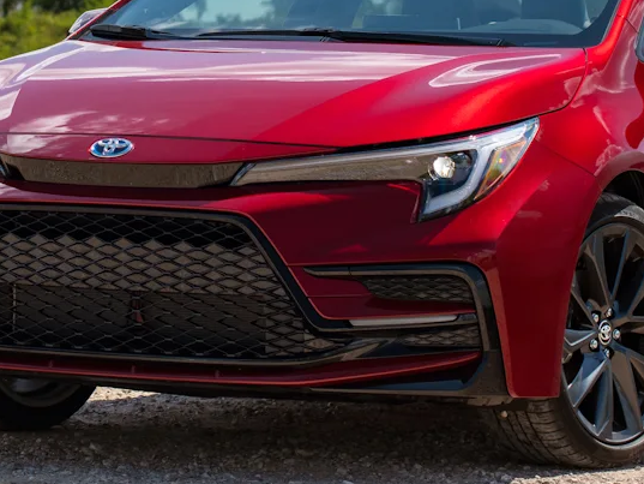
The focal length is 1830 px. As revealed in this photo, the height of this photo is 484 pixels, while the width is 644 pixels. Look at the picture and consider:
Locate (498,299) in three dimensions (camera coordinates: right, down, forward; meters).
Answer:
(0.42, 0.14, 4.37)

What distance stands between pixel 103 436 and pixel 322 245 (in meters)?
1.49

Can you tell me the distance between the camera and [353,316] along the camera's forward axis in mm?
4349

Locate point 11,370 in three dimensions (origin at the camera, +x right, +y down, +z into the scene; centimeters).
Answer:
(-78, 32, 466)

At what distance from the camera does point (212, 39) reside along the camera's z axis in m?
5.30

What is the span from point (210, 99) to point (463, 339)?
86cm

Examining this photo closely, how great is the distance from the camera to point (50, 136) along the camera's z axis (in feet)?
14.9

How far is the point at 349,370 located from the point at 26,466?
3.29ft

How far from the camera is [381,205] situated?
430 cm

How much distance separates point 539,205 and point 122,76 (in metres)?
1.17

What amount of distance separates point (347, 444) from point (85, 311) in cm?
109

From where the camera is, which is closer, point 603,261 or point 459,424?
point 603,261

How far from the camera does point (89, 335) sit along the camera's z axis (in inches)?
180

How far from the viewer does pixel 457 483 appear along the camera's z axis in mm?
4632

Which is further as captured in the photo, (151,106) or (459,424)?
(459,424)

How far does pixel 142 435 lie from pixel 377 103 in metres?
1.57

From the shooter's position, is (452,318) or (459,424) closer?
(452,318)

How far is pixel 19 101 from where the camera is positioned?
476cm

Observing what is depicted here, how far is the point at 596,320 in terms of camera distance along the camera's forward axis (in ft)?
15.6

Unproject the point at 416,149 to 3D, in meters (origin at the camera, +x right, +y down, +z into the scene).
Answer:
(0.22, -0.22, 4.33)

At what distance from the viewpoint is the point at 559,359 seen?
4528 mm
